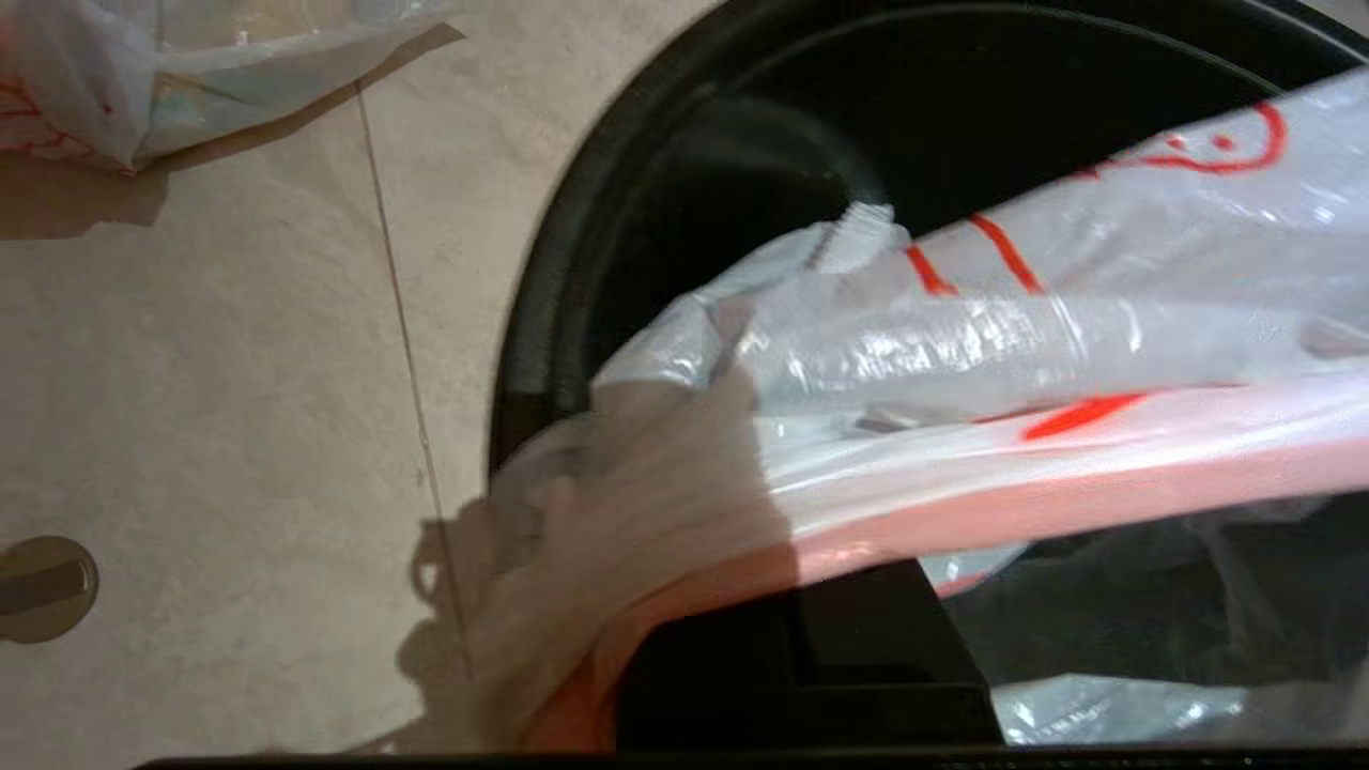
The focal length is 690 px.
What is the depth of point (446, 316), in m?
0.458
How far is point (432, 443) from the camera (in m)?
0.441
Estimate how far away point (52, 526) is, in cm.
40.3
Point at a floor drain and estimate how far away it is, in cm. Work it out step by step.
Pixel: (43, 589)
Opposite edges: (49, 536), (49, 640)
Size in the image = 640 - 536 = 104 px
Real size: about 5.9 cm
Distance = focal length * real size / size in the image = 690 * 5.9 / 104 = 39.1 cm
